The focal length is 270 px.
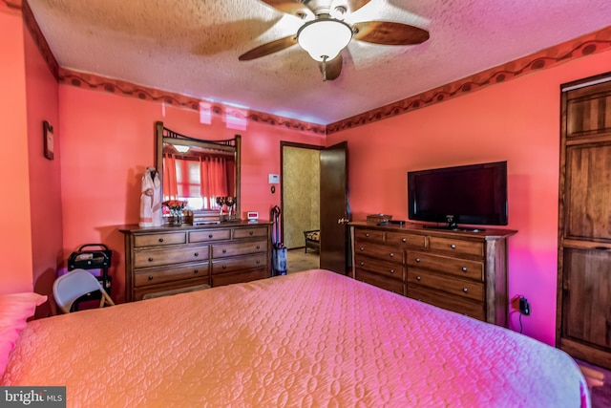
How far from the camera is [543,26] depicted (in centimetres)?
192

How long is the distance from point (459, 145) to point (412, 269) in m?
1.39

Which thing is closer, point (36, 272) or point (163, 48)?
point (36, 272)

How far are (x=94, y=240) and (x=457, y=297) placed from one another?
3483mm

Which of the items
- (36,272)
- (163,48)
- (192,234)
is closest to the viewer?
(36,272)

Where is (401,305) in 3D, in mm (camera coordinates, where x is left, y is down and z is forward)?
(-474, 500, 1340)

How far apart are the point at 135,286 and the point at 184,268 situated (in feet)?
1.42

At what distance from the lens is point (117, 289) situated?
2803 millimetres

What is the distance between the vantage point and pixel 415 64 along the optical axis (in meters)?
2.47

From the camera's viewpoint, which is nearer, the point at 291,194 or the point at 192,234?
the point at 192,234

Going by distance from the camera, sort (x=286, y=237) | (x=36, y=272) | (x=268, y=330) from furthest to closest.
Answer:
(x=286, y=237) > (x=36, y=272) > (x=268, y=330)

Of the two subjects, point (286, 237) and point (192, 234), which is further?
point (286, 237)

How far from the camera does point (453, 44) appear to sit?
2.14 meters

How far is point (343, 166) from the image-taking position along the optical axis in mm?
3861

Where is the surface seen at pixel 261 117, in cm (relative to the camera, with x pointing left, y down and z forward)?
(62, -122, 381)

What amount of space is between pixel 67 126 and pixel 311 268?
3705mm

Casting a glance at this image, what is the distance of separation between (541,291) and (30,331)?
3.32 metres

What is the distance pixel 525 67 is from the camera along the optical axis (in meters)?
2.34

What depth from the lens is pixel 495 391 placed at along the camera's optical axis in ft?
2.47

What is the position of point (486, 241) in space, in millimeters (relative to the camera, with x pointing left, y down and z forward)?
(-1421, 292, 2129)

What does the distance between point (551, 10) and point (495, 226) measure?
66.7 inches

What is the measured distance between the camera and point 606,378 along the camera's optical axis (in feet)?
6.23

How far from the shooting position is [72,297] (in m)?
1.57
